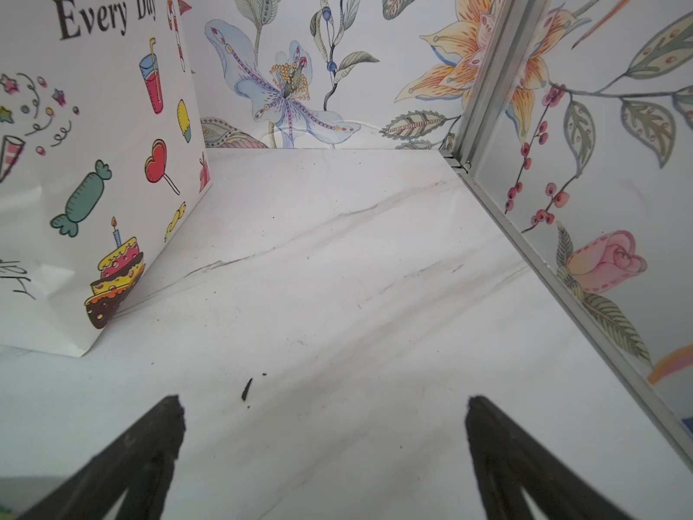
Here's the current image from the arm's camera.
tcp to the white paper bag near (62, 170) along the approach axis, how far
Answer in centimeters. -> 7.9 centimeters
which way to nudge the arm for the white paper bag, left or right -> left
